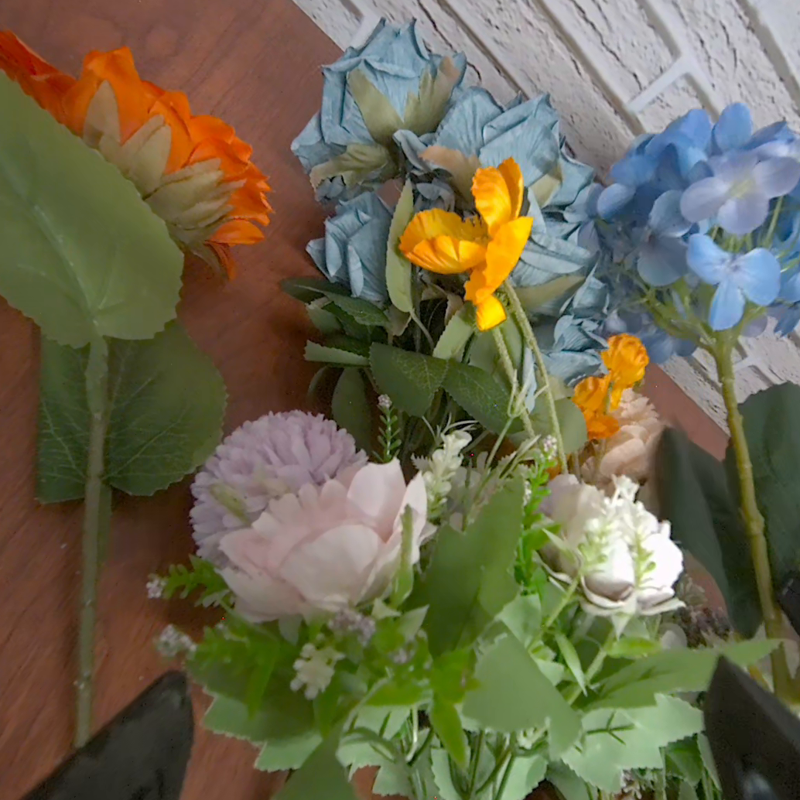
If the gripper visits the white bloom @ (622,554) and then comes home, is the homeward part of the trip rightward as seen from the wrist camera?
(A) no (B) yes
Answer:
A
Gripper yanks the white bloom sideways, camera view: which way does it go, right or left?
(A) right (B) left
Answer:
B
